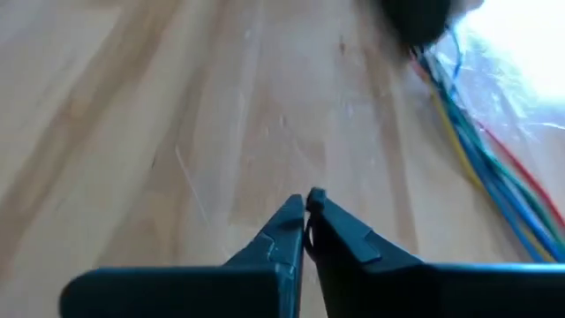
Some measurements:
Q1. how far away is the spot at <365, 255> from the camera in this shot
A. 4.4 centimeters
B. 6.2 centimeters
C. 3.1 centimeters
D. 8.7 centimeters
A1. B

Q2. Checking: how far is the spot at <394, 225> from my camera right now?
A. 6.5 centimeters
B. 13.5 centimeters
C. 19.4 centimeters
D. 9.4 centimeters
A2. B

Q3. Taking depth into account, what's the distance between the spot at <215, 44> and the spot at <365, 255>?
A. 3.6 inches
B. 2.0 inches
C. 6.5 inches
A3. C

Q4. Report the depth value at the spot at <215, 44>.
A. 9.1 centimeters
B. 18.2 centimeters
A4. B

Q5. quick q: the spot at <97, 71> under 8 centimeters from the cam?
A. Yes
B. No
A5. B

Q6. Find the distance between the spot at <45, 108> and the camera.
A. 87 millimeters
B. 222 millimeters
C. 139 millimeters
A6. C

